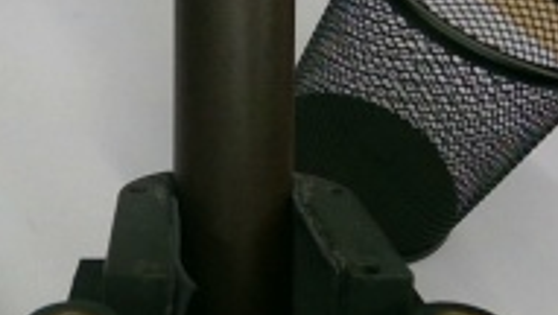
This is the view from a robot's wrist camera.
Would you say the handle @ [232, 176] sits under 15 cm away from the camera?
yes
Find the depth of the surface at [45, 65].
roughly 24.5 cm
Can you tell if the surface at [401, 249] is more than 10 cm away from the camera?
yes
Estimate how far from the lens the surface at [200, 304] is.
roughly 8.3 cm
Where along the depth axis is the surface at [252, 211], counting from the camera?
roughly 8.0 cm
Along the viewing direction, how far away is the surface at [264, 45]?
roughly 7.8 cm
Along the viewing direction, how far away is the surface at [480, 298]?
roughly 24.7 cm
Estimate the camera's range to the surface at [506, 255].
roughly 26.6 cm
